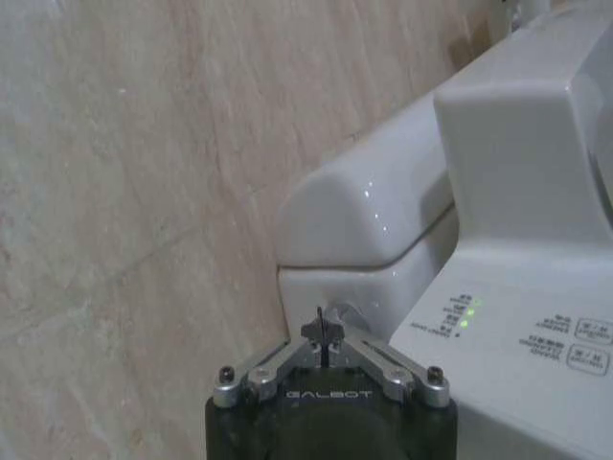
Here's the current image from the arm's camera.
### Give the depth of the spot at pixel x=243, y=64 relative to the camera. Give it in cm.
Its depth is about 34.2 centimetres.

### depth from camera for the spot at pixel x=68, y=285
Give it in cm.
Looks like 22.8 centimetres.

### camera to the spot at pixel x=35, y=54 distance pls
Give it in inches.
It's about 9.4 inches away.

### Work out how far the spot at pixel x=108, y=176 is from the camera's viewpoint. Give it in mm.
Estimated at 254 millimetres.

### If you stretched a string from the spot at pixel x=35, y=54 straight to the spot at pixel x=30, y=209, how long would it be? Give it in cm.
That's roughly 9.2 centimetres.

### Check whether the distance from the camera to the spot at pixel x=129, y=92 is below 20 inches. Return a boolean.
true

